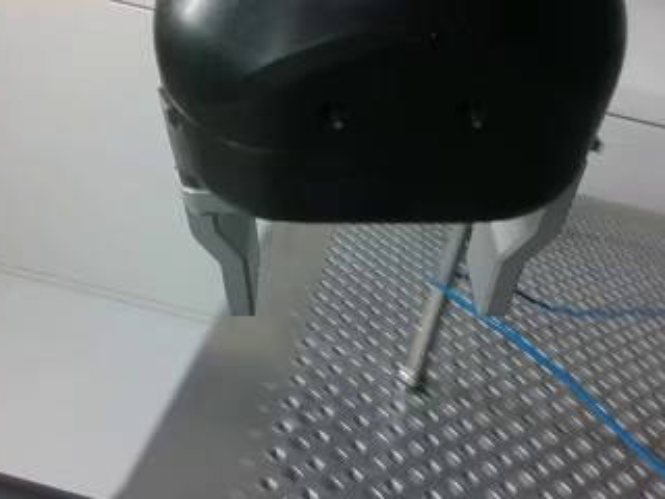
Taking the upright post located at [427, 321] as the reference, how far behind it is point [117, 279] in depth in m?
Point [117, 279] is 1.153m farther back.
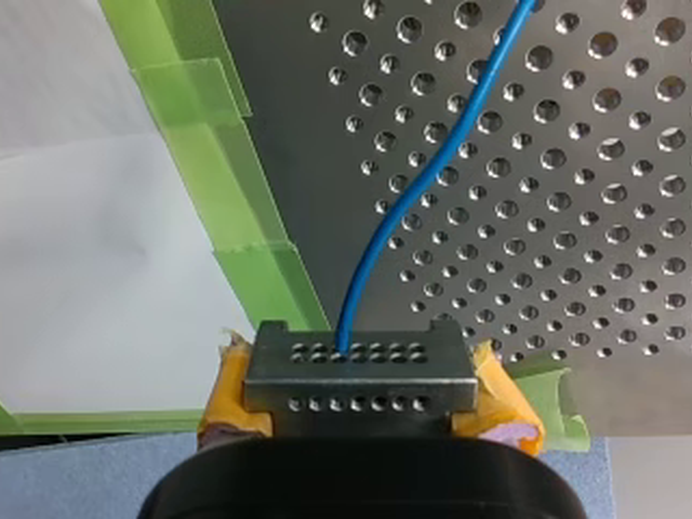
Taking point [256, 241] as the reference, how far behind it is point [202, 336] in depth in m?
Point [202, 336] is 0.061m farther back.
